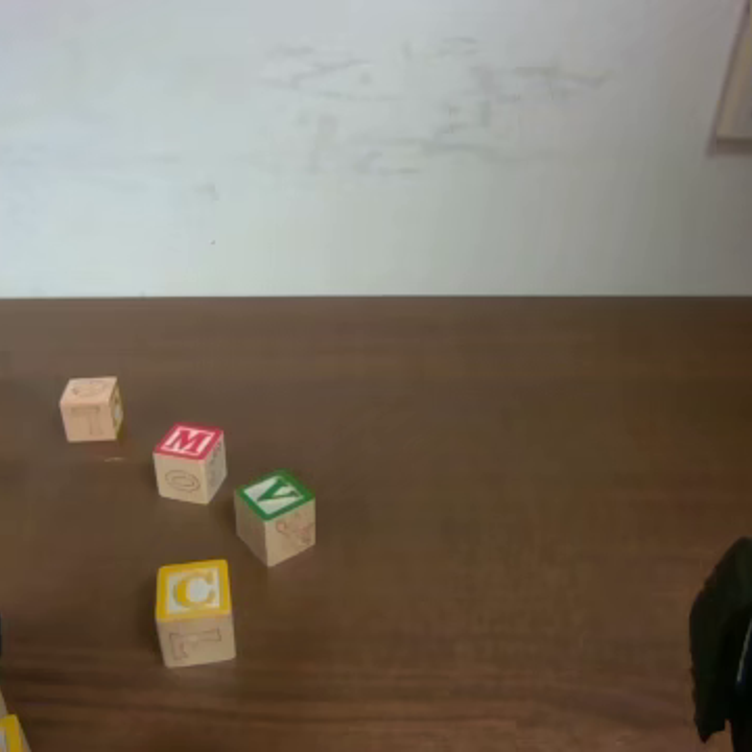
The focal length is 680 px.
Please check if the block located at (193, 452)'s width goes beyond 1 inch. Return a boolean.

True

